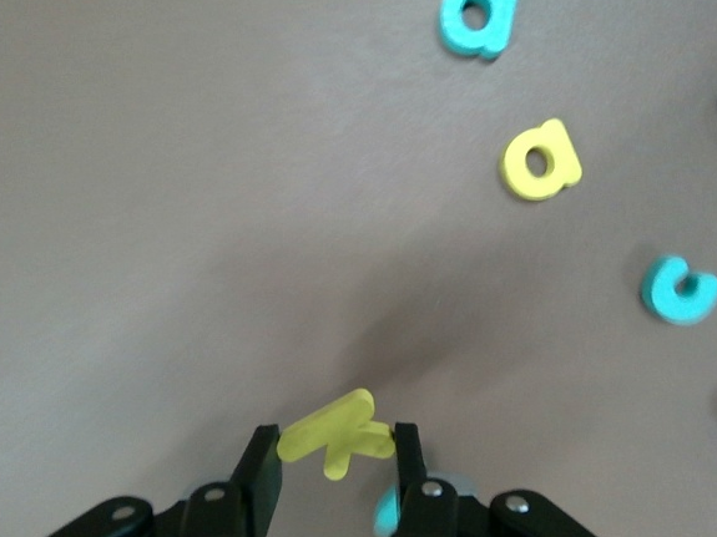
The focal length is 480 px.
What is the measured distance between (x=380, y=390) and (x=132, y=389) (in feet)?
0.324

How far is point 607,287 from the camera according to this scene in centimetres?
18.3

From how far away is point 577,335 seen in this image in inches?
7.33

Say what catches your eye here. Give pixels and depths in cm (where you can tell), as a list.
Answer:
- small teal scrap (388, 510)
- brown table (188, 188): 18.1 cm

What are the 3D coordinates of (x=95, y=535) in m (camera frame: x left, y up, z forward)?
(0.055, -0.056, 0.101)

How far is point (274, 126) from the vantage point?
177mm

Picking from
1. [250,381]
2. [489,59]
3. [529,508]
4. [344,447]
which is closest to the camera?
[529,508]

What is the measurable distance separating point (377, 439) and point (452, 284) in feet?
0.213

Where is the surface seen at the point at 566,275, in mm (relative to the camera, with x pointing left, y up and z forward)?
(-80, -3, 183)

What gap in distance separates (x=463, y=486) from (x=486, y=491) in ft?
0.034

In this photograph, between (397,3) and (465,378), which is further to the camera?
(465,378)

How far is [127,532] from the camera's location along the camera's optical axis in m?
0.103

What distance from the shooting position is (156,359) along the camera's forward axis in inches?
7.52

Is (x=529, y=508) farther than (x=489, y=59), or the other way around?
(x=489, y=59)

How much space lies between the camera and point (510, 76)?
0.566 ft

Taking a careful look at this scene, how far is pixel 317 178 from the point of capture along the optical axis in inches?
7.06

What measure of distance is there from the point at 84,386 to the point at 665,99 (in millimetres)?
247

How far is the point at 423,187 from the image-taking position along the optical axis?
0.587 ft
